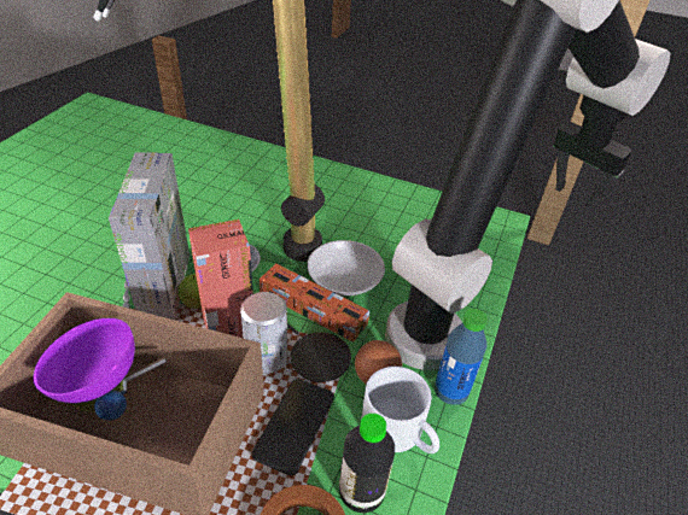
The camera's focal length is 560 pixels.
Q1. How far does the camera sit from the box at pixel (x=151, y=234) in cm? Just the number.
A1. 80.3

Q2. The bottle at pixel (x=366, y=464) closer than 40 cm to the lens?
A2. No

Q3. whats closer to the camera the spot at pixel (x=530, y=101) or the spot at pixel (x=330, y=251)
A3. spot at pixel (x=530, y=101)

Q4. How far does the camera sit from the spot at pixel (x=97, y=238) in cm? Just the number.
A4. 107.7

